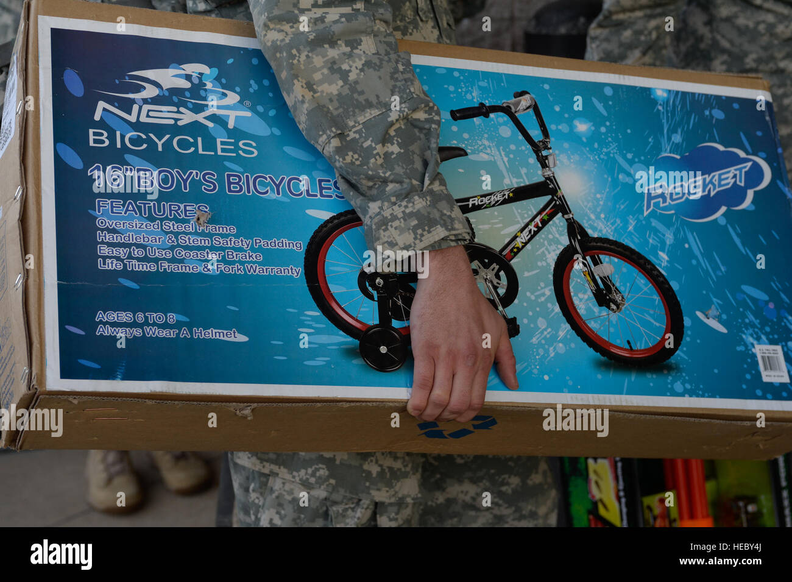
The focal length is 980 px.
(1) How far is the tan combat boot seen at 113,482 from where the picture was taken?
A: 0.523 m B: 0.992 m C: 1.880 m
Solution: C
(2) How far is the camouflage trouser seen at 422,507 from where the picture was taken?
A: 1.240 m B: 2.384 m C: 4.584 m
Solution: A
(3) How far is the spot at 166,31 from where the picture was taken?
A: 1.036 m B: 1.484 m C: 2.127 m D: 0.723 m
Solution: A
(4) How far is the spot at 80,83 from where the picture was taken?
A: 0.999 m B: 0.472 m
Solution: A
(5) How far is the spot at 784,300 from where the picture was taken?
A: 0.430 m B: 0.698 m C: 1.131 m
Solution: C
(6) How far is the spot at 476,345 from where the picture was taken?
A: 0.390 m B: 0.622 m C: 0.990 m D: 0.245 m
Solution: C
